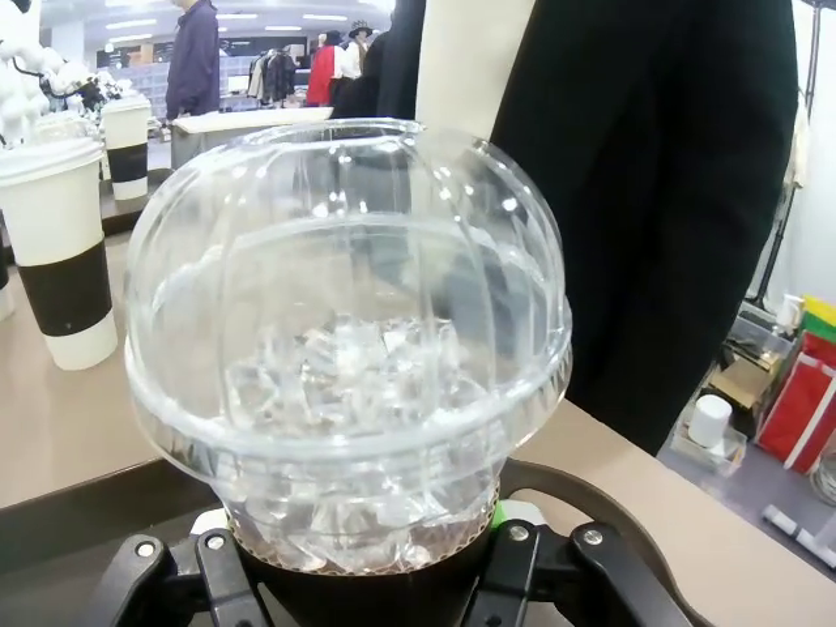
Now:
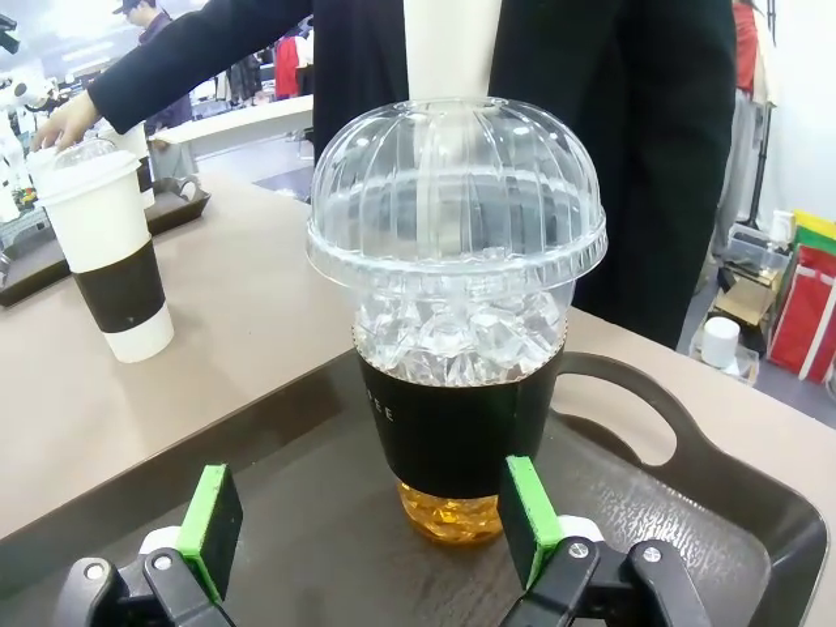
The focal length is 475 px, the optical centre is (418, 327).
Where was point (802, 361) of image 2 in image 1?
[790, 449]
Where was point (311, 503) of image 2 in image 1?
hidden
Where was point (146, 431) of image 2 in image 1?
[60, 455]
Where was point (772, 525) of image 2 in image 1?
out of view
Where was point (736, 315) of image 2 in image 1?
[730, 395]
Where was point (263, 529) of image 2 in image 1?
hidden
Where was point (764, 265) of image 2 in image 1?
[766, 349]
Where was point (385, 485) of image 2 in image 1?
hidden
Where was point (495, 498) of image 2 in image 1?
out of view
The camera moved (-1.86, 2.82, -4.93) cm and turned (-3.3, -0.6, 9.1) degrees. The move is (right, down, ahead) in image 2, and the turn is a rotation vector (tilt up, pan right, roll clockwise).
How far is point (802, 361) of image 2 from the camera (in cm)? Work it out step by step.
Match in image 1: (790, 449)
Lens distortion: too large to triangulate
Estimated depth ≈ 145.9 cm
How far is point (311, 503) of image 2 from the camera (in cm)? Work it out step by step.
Match in image 1: hidden, so can't triangulate
Estimated depth ≈ 22.9 cm
